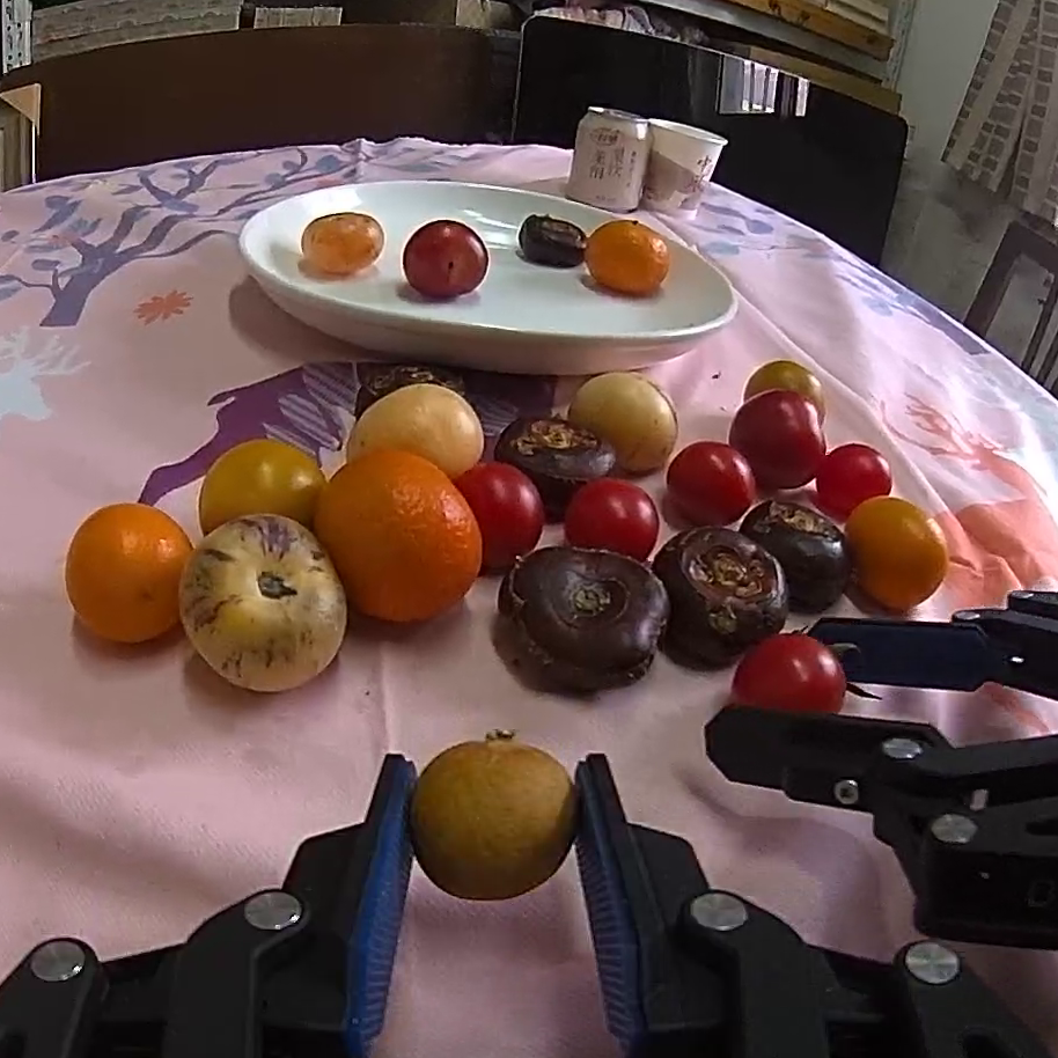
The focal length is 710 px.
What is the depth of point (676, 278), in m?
0.375
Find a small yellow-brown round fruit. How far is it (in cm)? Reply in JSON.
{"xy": [494, 822], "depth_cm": 10.6}
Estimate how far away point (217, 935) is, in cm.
7.1
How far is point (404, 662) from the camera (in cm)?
18.2
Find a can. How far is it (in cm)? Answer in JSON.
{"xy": [608, 160], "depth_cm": 51.8}
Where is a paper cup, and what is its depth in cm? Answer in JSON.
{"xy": [685, 168], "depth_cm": 52.8}
